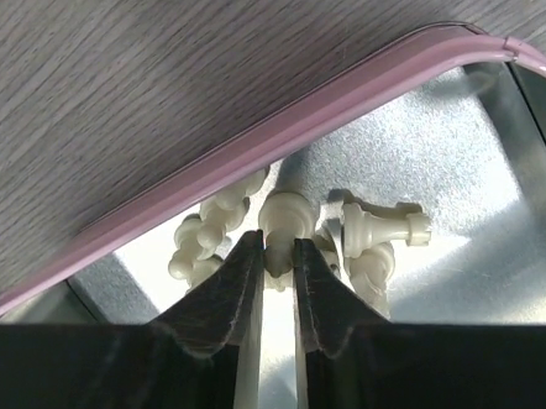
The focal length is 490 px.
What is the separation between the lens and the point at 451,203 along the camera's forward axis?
0.16 m

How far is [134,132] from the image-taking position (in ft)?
0.56

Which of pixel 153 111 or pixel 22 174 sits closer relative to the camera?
pixel 153 111

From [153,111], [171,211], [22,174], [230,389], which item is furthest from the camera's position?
[22,174]

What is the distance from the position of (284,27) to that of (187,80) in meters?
0.04

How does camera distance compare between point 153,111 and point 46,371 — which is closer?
point 46,371

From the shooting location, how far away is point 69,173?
0.602 feet

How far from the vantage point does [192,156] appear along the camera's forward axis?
6.73 inches

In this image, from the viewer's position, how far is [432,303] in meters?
0.17

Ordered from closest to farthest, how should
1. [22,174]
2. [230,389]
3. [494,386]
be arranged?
[494,386] → [230,389] → [22,174]

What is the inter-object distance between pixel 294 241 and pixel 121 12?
0.09 metres

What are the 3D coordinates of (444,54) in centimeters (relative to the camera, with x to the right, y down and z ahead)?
(3.3, -2.9, 9.2)

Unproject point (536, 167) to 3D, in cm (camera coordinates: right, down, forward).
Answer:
(8.1, -1.1, 14.6)

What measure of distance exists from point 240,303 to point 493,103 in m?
0.10

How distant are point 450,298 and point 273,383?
8.2 centimetres

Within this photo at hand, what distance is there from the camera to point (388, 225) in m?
0.15

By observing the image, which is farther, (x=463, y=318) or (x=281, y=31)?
(x=463, y=318)

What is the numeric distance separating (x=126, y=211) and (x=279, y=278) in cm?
5.8

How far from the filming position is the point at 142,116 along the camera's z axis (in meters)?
0.17

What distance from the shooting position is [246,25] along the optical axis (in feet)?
0.49

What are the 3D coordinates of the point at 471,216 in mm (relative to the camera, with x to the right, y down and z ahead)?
(65, 4, 157)

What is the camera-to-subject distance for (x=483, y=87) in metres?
0.14

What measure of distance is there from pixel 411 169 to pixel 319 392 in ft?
0.38
